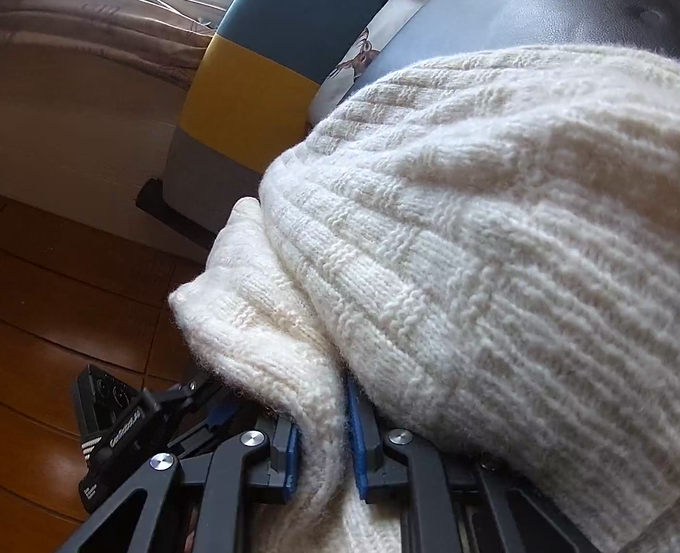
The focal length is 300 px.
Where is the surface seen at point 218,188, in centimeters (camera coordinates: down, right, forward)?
(-34.5, -46.3, 105.4)

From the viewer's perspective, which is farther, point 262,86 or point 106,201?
point 106,201

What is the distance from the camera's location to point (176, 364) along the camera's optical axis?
49.88 inches

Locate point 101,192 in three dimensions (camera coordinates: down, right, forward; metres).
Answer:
(-0.491, -1.294, 1.205)

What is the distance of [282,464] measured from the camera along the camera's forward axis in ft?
0.213

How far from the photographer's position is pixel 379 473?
2.50 inches

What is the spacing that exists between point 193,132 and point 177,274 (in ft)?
3.030

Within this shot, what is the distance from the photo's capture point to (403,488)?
2.32 inches

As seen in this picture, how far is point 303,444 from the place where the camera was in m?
0.076

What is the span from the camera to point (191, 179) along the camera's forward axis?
103.8 cm

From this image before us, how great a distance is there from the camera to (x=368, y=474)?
63mm

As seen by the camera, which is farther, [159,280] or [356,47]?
[159,280]

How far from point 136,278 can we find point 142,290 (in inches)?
3.23

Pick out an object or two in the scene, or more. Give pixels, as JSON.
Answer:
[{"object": "sweater", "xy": [505, 261]}]

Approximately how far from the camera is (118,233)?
142.5cm

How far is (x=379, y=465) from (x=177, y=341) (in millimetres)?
1558

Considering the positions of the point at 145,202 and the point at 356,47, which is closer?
the point at 356,47

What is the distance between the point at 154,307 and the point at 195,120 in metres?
0.991
